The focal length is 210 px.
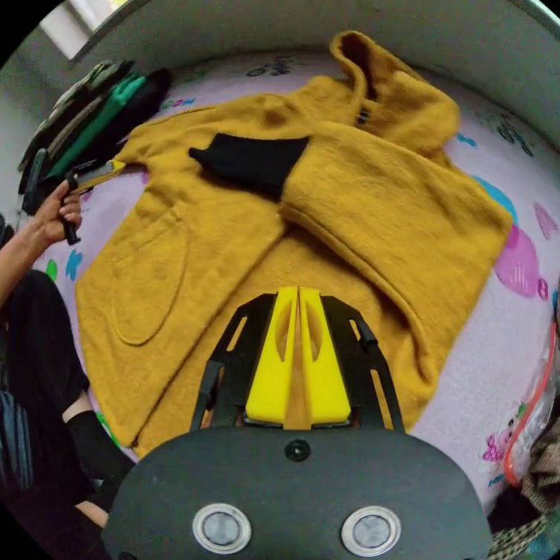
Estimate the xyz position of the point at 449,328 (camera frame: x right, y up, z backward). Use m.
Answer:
(0.150, -0.042, -0.144)

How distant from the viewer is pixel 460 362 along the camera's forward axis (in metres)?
0.15

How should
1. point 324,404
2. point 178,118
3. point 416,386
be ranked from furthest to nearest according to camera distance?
1. point 178,118
2. point 416,386
3. point 324,404

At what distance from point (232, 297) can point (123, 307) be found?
0.549 feet

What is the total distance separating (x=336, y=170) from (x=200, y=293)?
0.18 metres

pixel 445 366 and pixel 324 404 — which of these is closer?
pixel 324 404

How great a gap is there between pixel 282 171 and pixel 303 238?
0.262ft

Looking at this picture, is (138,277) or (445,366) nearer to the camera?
(445,366)

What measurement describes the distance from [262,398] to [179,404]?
0.19 m

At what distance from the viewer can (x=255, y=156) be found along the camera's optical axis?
0.23 m

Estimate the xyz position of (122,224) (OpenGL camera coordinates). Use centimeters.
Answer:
(-24.2, 8.5, -26.6)

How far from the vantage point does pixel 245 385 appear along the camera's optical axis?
6.5 cm

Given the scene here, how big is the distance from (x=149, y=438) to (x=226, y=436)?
0.27 meters

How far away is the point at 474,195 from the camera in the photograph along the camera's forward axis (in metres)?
0.14

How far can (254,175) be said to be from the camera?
220 millimetres

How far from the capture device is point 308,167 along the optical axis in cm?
17.9

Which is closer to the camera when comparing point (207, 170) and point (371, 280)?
point (371, 280)

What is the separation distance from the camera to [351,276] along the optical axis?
18.3cm

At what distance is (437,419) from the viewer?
146 mm

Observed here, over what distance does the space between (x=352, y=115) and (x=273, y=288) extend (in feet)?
0.71

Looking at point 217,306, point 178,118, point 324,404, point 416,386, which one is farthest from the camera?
point 178,118

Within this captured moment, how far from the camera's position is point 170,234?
244 mm

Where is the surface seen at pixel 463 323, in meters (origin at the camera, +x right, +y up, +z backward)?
(0.171, -0.040, -0.146)
